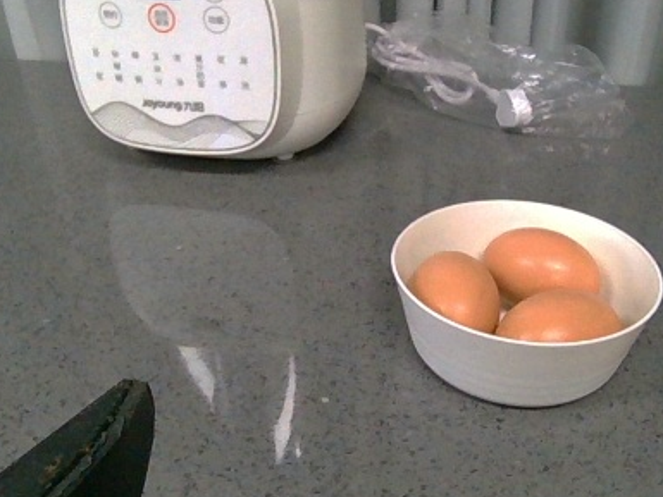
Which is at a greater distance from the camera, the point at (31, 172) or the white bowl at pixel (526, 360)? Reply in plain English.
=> Of the point at (31, 172) and the white bowl at pixel (526, 360), the one with the larger depth is the point at (31, 172).
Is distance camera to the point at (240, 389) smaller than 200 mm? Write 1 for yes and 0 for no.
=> 0
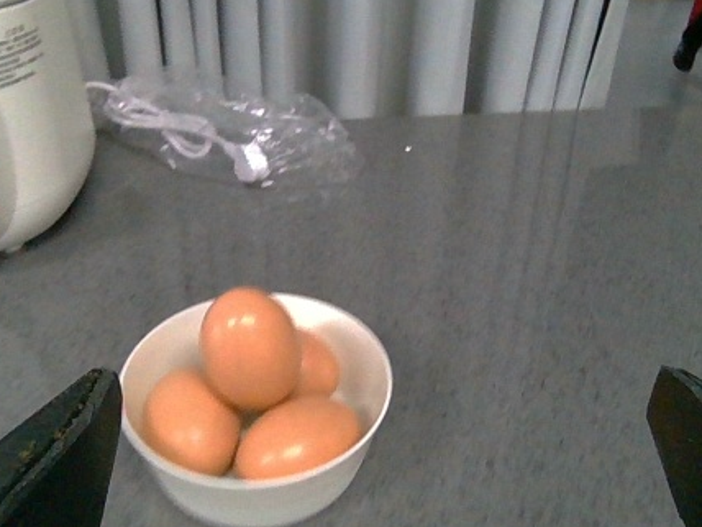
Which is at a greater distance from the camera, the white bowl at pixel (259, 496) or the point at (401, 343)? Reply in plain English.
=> Of the white bowl at pixel (259, 496) and the point at (401, 343), the one with the larger depth is the point at (401, 343).
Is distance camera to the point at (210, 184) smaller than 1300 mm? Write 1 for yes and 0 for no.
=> 1
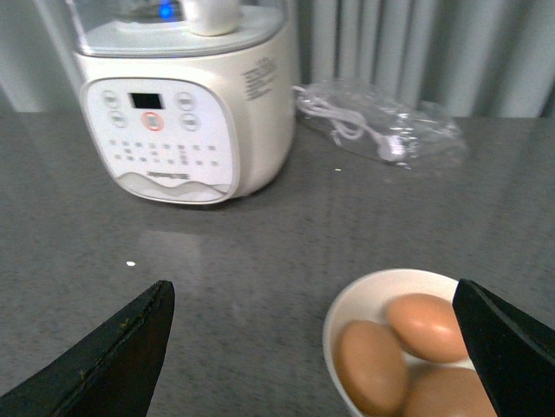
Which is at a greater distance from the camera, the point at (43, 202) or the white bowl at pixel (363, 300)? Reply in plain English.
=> Of the point at (43, 202) and the white bowl at pixel (363, 300), the one with the larger depth is the point at (43, 202).
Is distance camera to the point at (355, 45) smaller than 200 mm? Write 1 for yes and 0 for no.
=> 0
